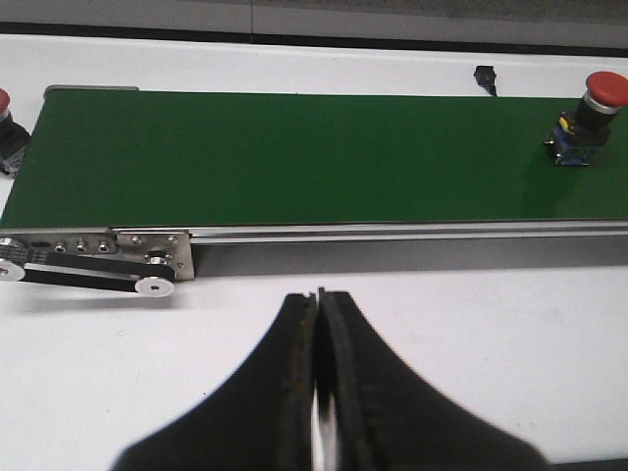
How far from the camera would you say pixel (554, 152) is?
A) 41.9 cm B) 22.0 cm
A) 41.9 cm
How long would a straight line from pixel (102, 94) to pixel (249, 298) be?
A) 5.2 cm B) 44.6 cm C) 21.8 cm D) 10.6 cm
C) 21.8 cm
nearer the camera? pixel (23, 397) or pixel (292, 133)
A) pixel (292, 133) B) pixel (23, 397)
B) pixel (23, 397)
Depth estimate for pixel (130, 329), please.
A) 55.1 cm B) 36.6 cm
B) 36.6 cm
